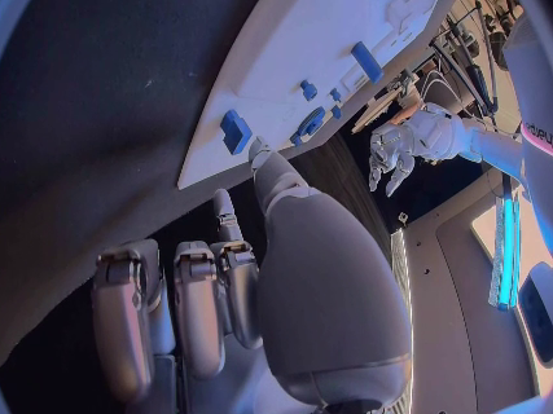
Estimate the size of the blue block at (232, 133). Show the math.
Real size ≈ 2.3 cm
Opposite edges: (224, 142), (245, 121)
Size in the image = sqrt((245 - 224)^2 + (142 - 121)^2) = 30 px
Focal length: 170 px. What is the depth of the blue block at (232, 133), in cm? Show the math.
Distance from the camera = focal length * real size / size in the image = 170 * 2.3 / 30 = 13.0 cm
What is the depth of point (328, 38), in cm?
10.1
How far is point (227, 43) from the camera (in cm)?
8.2
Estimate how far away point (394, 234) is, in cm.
238.2
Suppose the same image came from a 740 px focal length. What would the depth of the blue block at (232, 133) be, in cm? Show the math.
Distance from the camera = focal length * real size / size in the image = 740 * 2.3 / 30 = 56.7 cm
